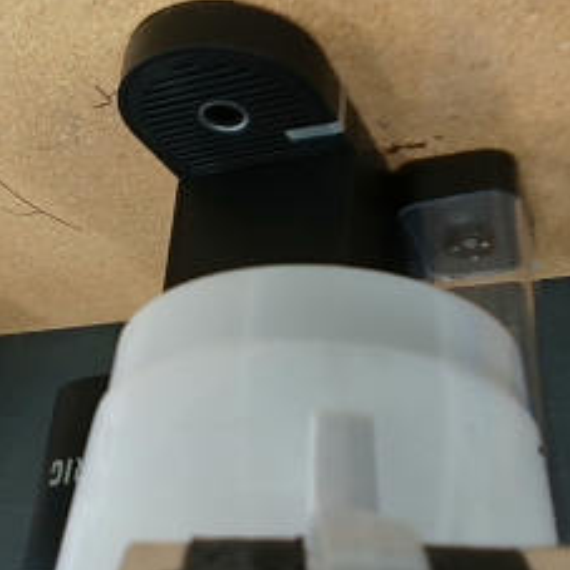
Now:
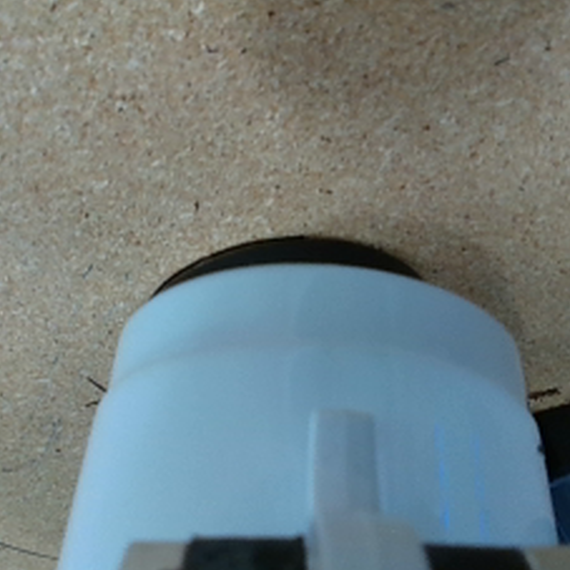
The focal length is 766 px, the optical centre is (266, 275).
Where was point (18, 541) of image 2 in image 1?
[50, 208]
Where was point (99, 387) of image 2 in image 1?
[103, 95]
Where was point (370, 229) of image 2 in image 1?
[278, 2]
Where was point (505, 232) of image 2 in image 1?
[370, 16]
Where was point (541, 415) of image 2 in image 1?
[414, 166]
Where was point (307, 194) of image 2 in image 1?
out of view
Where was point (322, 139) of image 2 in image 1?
out of view
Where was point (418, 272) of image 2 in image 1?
[314, 38]
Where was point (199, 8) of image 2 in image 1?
out of view
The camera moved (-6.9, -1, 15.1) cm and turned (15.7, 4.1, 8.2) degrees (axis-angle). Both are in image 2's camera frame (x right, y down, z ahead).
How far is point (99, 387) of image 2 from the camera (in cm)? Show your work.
Match in image 1: (103, 95)
Lens distortion: small
Without the rotation = (103, 95) rotated by (-15.7, -4.1, -8.2) degrees = (40, 335)
Shift in x = 40 − 99 = -59 px
Pixels from centre = 40 − 266 = -226 px
Depth = (focal length × move right − pixels from centre × move ahead) ÷ shift = (766 × (-6.9) − (-226) × 15.1) ÷ (-59) = (-5285.4 − (-3412.6)) ÷ (-59) = -1872.8 ÷ (-59) = 31.7 cm
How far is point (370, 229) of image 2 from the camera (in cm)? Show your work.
Match in image 1: (278, 2)
Lens distortion: small
Without the rotation = (278, 2) rotated by (-15.7, -4.1, -8.2) degrees = (201, 226)
Shift in x = 201 − 370 = -169 px
Pixels from centre = 201 − 266 = -65 px
Depth = (focal length × move right − pixels from centre × move ahead) ÷ shift = (766 × (-6.9) − (-65) × 15.1) ÷ (-169) = (-5285.4 − (-981.5)) ÷ (-169) = -4303.9 ÷ (-169) = 25.5 cm
